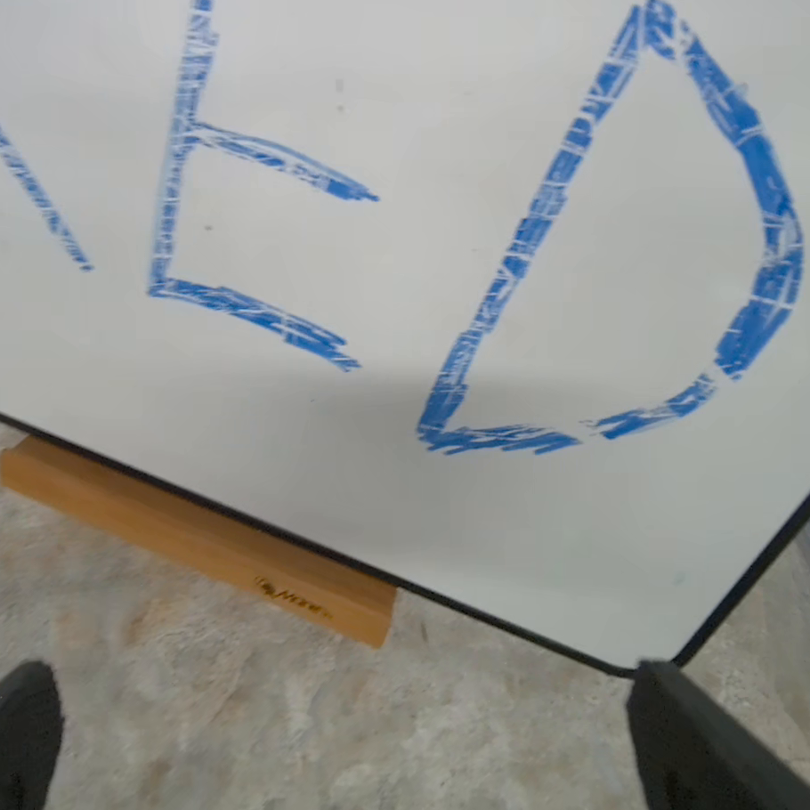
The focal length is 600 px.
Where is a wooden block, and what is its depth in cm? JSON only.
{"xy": [330, 594], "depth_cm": 25.8}
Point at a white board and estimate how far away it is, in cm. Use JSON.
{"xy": [199, 93], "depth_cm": 20.0}
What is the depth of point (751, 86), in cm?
16.1
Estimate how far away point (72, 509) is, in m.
0.275
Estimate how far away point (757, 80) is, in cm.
16.0
